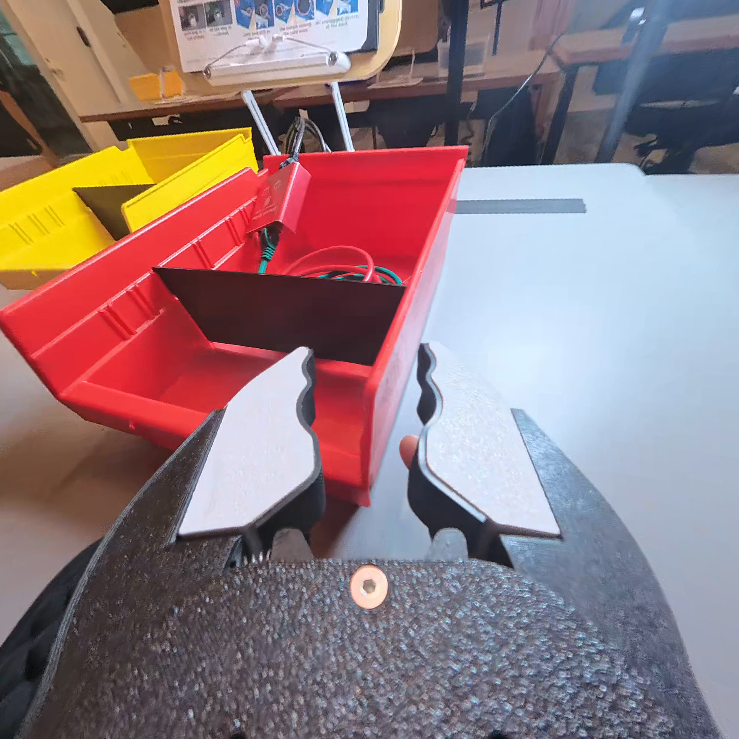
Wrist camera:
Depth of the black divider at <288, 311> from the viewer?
That's 21.7 centimeters.
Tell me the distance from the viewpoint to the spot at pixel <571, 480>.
It's about 7.1 centimeters away.
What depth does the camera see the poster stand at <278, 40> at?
Maybe 39.7 centimeters.
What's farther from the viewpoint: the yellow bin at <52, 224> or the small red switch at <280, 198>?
The yellow bin, I'd say.
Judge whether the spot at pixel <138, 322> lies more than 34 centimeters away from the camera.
nope
